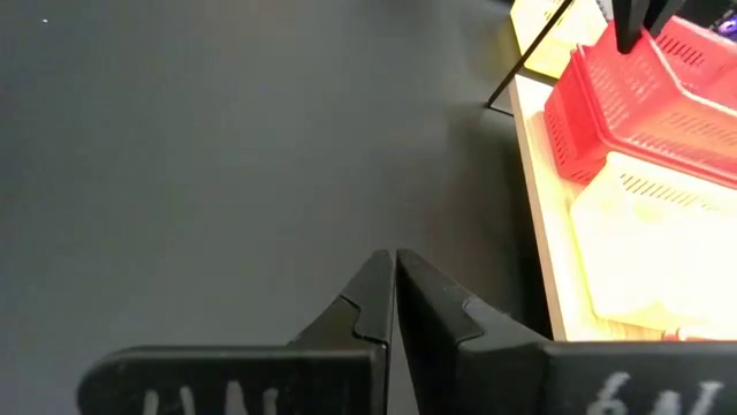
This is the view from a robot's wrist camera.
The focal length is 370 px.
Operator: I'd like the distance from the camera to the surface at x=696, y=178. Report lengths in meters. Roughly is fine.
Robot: Depth: 0.27 m.
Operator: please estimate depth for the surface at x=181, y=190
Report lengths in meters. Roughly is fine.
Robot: The depth is 0.26 m.
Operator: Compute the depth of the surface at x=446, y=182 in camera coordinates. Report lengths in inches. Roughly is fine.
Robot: About 13 in from the camera.
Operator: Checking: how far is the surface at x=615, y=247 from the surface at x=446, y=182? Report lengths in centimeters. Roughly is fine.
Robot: 14 cm or so.
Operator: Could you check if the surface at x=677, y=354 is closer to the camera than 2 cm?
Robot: No
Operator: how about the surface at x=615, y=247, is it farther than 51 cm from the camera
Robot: No
